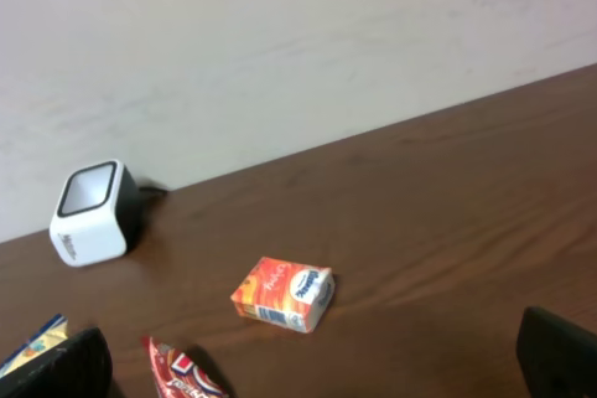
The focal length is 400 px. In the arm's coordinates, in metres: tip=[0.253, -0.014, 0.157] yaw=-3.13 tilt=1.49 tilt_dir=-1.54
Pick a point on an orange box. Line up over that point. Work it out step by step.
Orange box: pixel (285, 294)
Where the gripper would land: below the picture
Offset right in the picture ≈ -0.049 m
Offset up in the picture ≈ 0.177 m
Picture right, in the arm's axes = (cos(yaw), sin(yaw)) = (cos(-3.13), sin(-3.13)) = (-1.000, -0.012)
Picture up, in the arm's axes = (-sin(yaw), cos(yaw)) = (0.012, -1.000)
Move = offset right × picture right + offset up × picture up = -0.049 × (-1.000, -0.012) + 0.177 × (0.012, -1.000) = (0.051, -0.176) m
Target = tip + move = (0.253, -0.014) + (0.051, -0.176) = (0.304, -0.190) m
Length of the move = √(0.051² + (-0.176)²) = 0.183 m
Lined up before moving (within 0.02 m)? 0.183 ≥ 0.02, so no
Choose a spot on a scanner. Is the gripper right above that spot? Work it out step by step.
Scanner: pixel (92, 215)
Where the gripper would land: below the picture
Offset right in the picture ≈ -0.281 m
Offset up in the picture ≈ 0.335 m
Picture right, in the arm's axes = (cos(yaw), sin(yaw)) = (cos(-3.13), sin(-3.13)) = (-1.000, -0.012)
Picture up, in the arm's axes = (-sin(yaw), cos(yaw)) = (0.012, -1.000)
Move = offset right × picture right + offset up × picture up = -0.281 × (-1.000, -0.012) + 0.335 × (0.012, -1.000) = (0.285, -0.332) m
Target = tip + move = (0.253, -0.014) + (0.285, -0.332) = (0.538, -0.346) m
Length of the move = √(0.285² + (-0.332)²) = 0.438 m
Lined up (within 0.02 m)? 0.438 ≥ 0.02, so no
